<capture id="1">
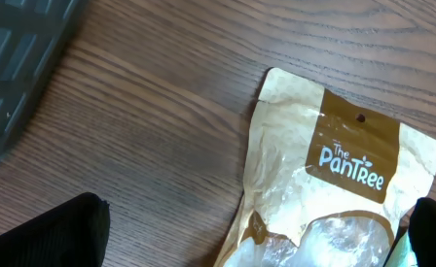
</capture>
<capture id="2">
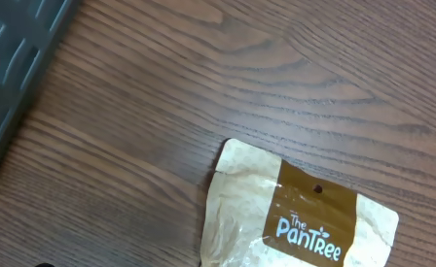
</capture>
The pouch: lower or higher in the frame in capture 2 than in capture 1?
Lower
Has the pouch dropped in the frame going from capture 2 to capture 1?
No
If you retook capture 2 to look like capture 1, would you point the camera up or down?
Down
